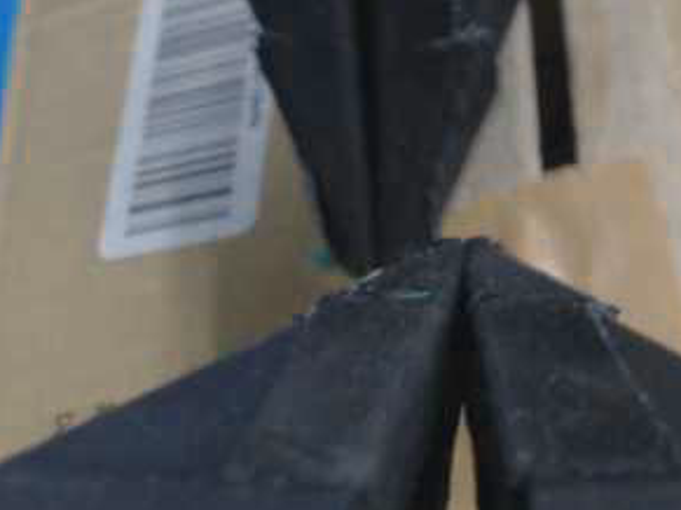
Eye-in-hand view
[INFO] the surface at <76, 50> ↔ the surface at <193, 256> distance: 0.059 meters
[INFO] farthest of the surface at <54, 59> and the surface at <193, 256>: The surface at <54, 59>
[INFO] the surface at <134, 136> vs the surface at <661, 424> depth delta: 0.170 meters
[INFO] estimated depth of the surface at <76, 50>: 0.274 meters
